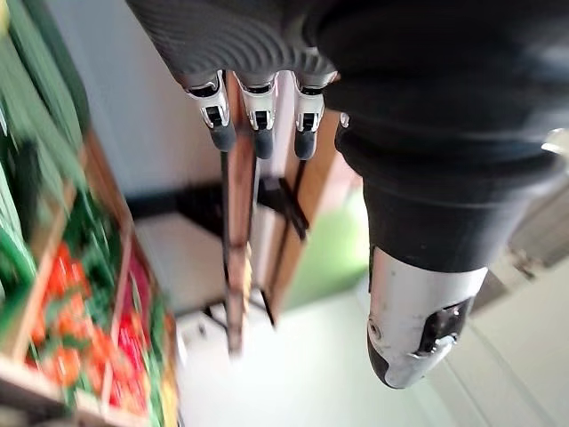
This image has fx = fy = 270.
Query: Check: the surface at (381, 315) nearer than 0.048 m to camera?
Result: No
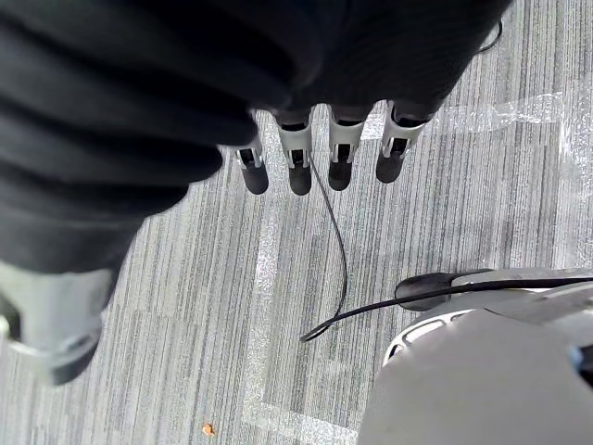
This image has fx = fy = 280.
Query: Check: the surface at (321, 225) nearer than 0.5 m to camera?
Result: No
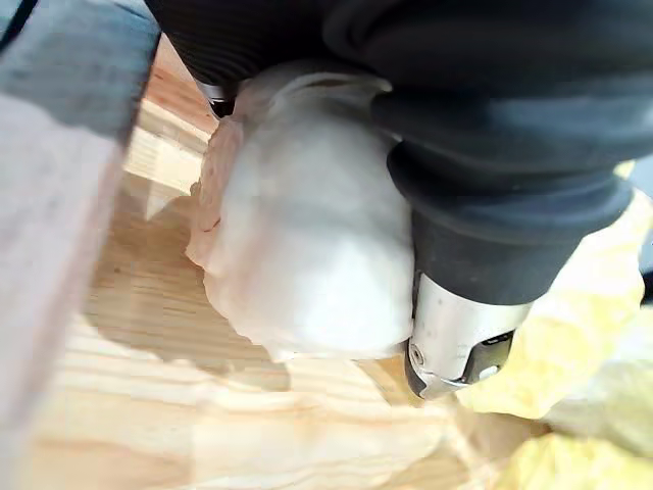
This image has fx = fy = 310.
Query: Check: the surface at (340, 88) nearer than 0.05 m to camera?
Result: No
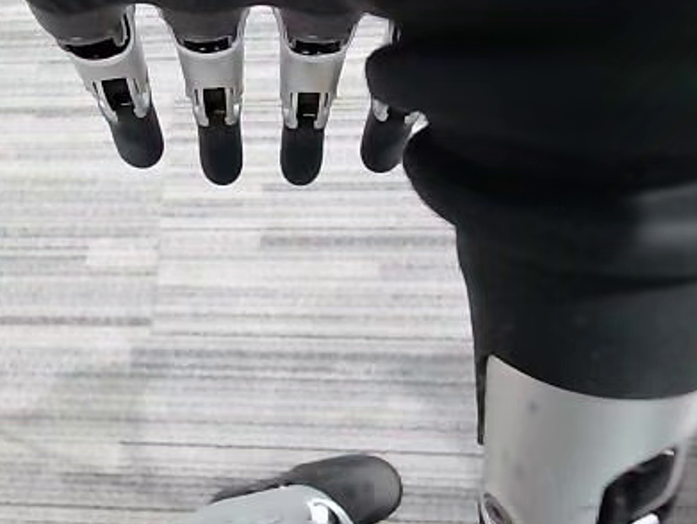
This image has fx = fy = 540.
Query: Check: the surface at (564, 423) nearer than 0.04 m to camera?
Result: No
